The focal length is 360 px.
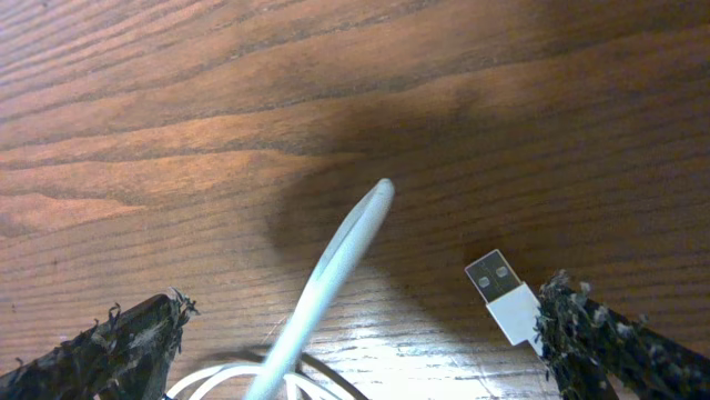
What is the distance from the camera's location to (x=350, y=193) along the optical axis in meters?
0.128

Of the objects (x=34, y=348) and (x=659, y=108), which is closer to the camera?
(x=659, y=108)

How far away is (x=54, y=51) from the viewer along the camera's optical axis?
0.182 m

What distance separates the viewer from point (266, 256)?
0.137m

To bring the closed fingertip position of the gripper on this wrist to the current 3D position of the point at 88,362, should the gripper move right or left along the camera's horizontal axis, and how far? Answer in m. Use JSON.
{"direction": "left", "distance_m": 0.049}

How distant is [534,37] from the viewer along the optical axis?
112mm

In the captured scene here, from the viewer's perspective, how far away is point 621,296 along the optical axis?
101mm

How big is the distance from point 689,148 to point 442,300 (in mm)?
81

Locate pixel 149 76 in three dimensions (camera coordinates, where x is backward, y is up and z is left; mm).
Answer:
(-161, 55, 91)

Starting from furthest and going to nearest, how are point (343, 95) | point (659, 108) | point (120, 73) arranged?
point (120, 73) > point (343, 95) > point (659, 108)

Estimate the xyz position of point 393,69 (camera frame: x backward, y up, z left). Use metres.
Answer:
(-0.125, 0.045, -0.015)

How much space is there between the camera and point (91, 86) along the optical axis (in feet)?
0.566

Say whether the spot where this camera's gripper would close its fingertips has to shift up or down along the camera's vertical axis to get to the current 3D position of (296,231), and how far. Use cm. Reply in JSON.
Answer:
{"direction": "up", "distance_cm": 2.2}

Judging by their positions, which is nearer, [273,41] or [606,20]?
[606,20]

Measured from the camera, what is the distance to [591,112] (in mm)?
106

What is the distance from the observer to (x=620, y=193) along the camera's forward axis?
10.2 cm

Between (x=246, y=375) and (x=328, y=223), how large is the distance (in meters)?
0.067

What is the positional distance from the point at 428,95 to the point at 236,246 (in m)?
0.091

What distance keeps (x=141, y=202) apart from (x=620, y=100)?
7.19 inches

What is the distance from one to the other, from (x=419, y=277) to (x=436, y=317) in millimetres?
14

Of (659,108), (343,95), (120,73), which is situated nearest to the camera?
(659,108)

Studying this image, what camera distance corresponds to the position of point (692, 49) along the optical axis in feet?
0.324

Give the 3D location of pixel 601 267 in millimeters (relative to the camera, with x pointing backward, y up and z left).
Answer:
(-103, -20, -72)

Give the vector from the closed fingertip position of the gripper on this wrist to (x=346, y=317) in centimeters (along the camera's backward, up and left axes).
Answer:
(-3.1, -0.7, 0.2)

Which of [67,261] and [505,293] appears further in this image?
[67,261]

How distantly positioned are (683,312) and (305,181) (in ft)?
0.390

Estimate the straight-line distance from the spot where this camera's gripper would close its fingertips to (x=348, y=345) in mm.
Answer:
35
